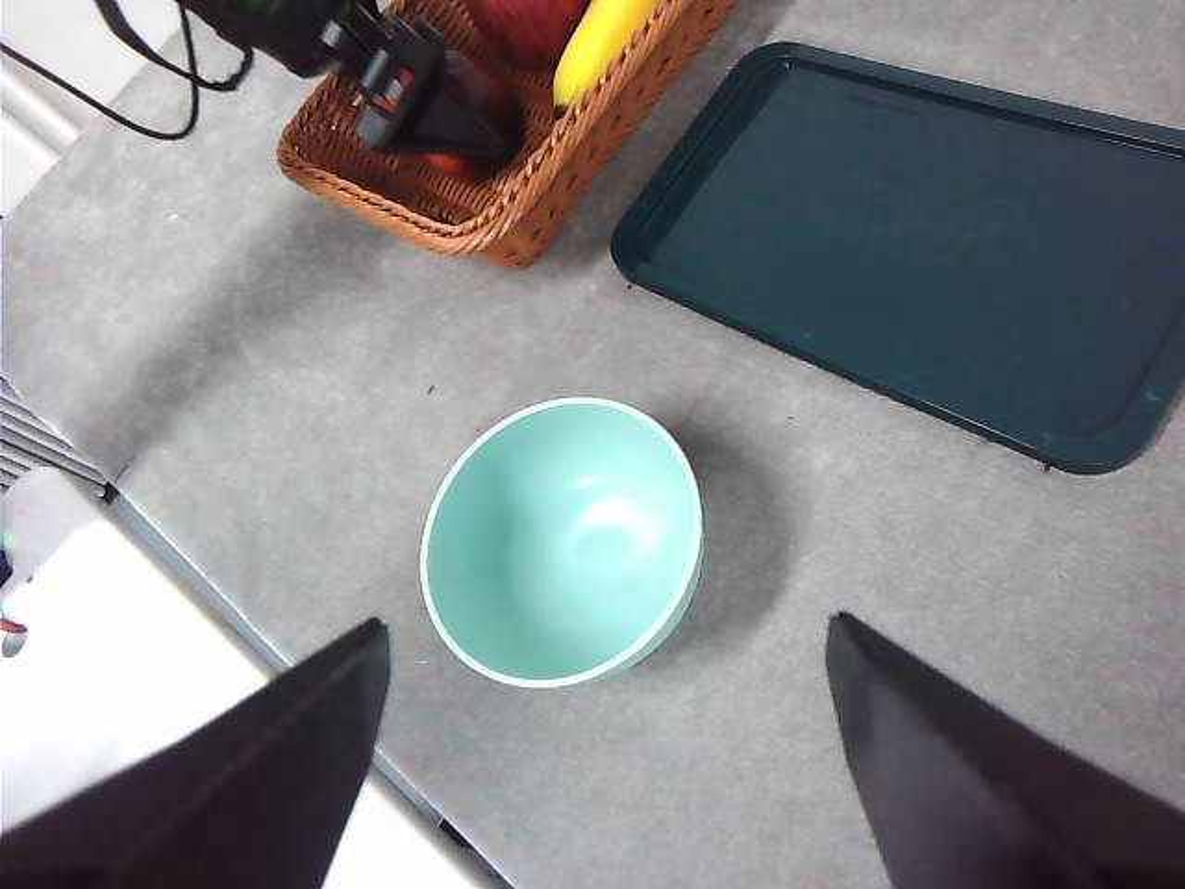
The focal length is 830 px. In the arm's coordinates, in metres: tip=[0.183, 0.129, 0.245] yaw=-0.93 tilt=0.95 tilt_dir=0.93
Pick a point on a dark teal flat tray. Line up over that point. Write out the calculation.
Dark teal flat tray: at (926, 243)
Spot straight below the gripper: (836, 813)
Offset right in the image ≈ 0.073 m
Offset up in the image ≈ 0.237 m
Image right, in the arm's axes = (cos(yaw), sin(yaw)) = (cos(-0.93), sin(-0.93)) = (0.598, -0.802)
Image up, in the arm's axes = (-sin(yaw), cos(yaw)) = (0.802, 0.598)
Move = offset right * image right + offset up * image up = 0.073 * (0.598, -0.802) + 0.237 * (0.802, 0.598) = (0.234, 0.083) m
Goal = tip + move = (0.183, 0.129) + (0.234, 0.083) = (0.417, 0.212) m
Distance to move = sqrt(0.234^2 + 0.083^2) = 0.248 m
Lined up before moving (within 0.02 m)? 0.248 >= 0.02, so no
